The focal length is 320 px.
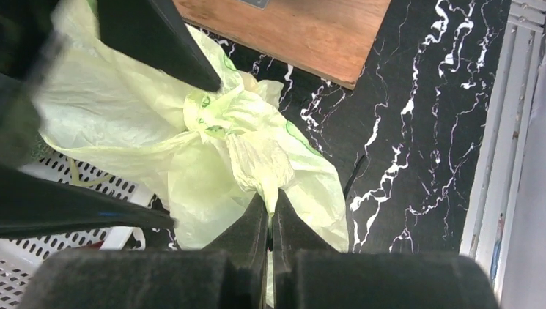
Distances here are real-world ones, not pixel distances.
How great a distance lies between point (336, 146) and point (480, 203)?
208 millimetres

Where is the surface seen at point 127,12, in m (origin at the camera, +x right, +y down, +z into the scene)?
(-0.074, -0.072, 0.160)

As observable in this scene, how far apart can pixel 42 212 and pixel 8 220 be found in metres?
0.012

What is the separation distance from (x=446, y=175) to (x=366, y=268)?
45.1 cm

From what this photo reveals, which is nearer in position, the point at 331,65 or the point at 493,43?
the point at 331,65

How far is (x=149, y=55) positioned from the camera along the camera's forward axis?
187 mm

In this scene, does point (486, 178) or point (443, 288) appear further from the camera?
point (486, 178)

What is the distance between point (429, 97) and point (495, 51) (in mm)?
141

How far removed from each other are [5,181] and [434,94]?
1.607 ft

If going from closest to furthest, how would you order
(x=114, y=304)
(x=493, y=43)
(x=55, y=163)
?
1. (x=114, y=304)
2. (x=55, y=163)
3. (x=493, y=43)

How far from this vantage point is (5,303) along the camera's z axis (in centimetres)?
30.3

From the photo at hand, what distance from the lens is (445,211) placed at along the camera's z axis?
409 mm

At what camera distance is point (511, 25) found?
51.7cm

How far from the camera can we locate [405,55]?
47.5 cm

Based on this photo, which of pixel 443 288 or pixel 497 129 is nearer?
pixel 443 288

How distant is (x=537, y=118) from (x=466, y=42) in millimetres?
159

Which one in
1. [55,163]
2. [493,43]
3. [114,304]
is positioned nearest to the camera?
[114,304]

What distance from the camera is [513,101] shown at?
47.6 cm

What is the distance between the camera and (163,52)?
0.598ft

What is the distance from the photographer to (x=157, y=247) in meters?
0.386

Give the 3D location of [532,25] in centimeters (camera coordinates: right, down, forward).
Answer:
(43.6, -21.7, 52.6)

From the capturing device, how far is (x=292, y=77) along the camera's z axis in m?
0.458

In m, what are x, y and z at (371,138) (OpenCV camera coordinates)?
(0.135, -0.023, 0.435)
